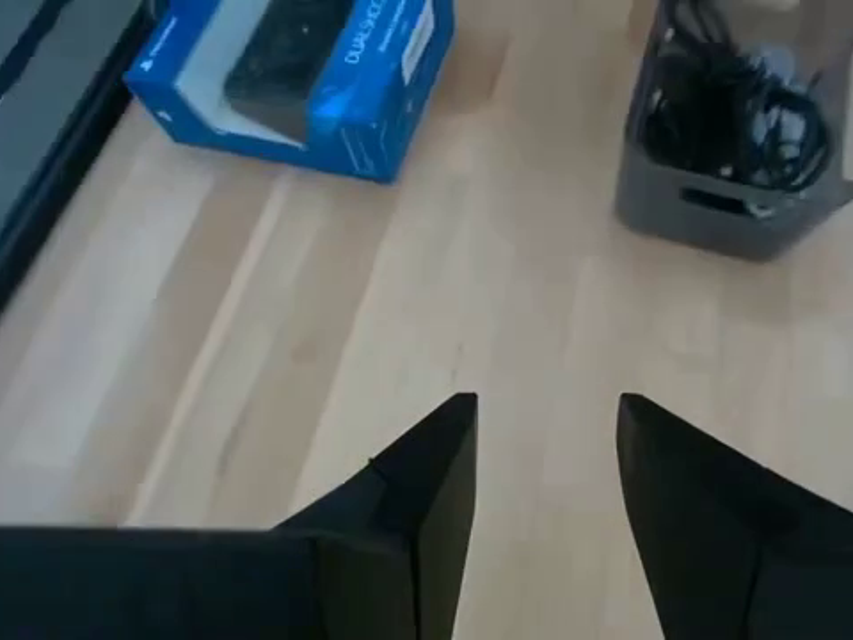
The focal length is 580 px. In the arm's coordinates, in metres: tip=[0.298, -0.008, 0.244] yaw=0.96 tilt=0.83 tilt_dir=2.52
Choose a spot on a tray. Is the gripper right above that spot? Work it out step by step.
Tray: pixel (720, 192)
Spot straight below the gripper: (509, 560)
Error right in the image ≈ 0.123 m
Error up in the image ≈ 0.187 m
Image right, in the arm's axes = (cos(yaw), sin(yaw)) = (cos(0.96), sin(0.96)) = (0.574, 0.819)
Image up, in the arm's axes = (-sin(yaw), cos(yaw)) = (-0.819, 0.574)
Move = error right × image right + error up × image up = 0.123 × (0.574, 0.819) + 0.187 × (-0.819, 0.574) = (-0.083, 0.208) m
Target = tip + move = (0.298, -0.008) + (-0.083, 0.208) = (0.215, 0.200) m
Length of the move = √((-0.083)² + 0.208²) = 0.224 m
Lined up (within 0.02 m)? 0.224 ≥ 0.02, so no
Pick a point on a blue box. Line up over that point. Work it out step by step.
Blue box: pixel (297, 66)
Spot straight below the gripper: (509, 560)
Error right in the image ≈ -0.146 m
Error up in the image ≈ 0.315 m
Image right, in the arm's axes = (cos(yaw), sin(yaw)) = (cos(0.96), sin(0.96)) = (0.574, 0.819)
Image up, in the arm's axes = (-sin(yaw), cos(yaw)) = (-0.819, 0.574)
Move = error right × image right + error up × image up = -0.146 × (0.574, 0.819) + 0.315 × (-0.819, 0.574) = (-0.342, 0.061) m
Target = tip + move = (0.298, -0.008) + (-0.342, 0.061) = (-0.044, 0.053) m
Length of the move = √((-0.342)² + 0.061²) = 0.347 m
Already lined up (within 0.02 m)? 0.347 ≥ 0.02, so no
